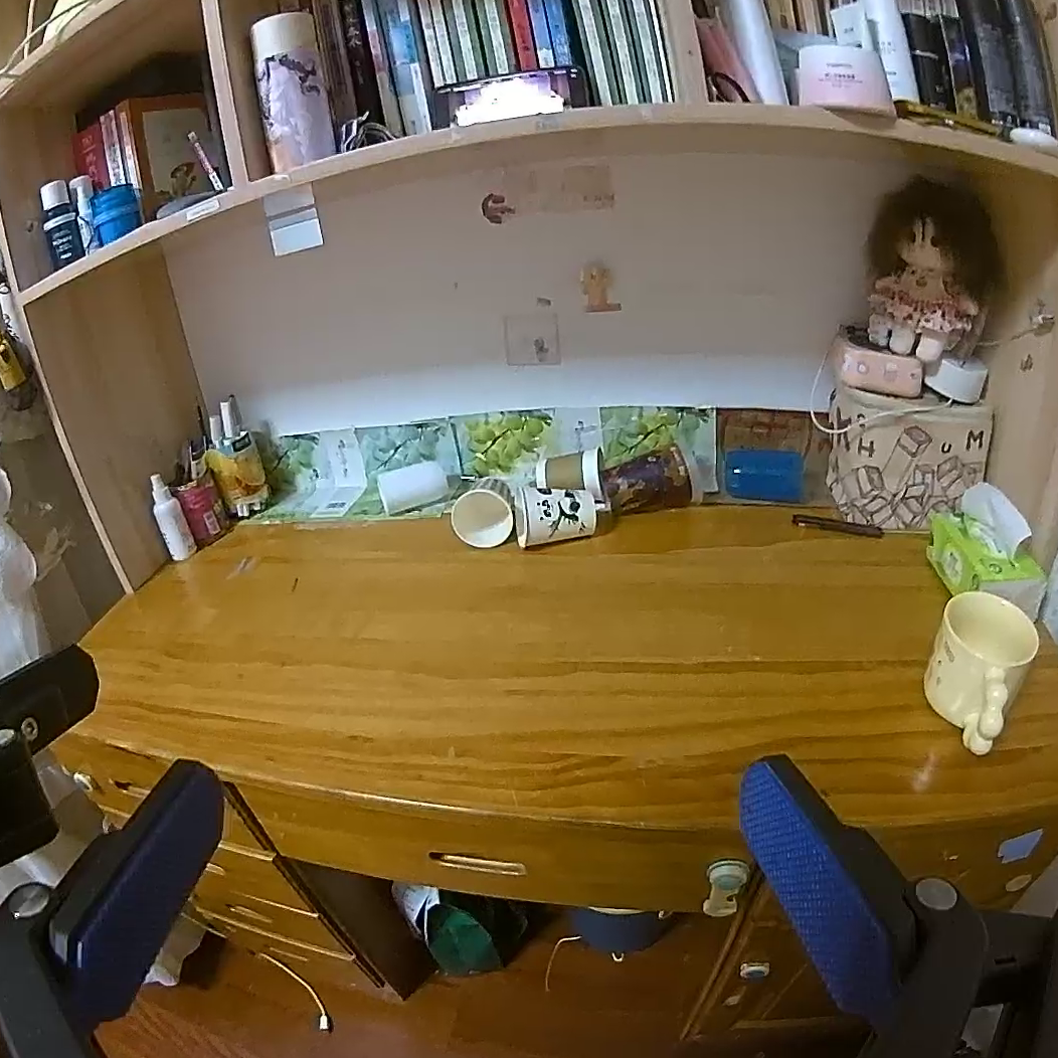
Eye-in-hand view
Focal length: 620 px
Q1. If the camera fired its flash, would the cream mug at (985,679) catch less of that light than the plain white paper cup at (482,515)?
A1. no

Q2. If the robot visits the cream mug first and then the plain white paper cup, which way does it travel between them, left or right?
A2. left

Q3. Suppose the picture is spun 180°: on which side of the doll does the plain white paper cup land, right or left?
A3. right

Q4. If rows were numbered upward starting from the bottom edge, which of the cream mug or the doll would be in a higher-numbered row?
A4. the doll

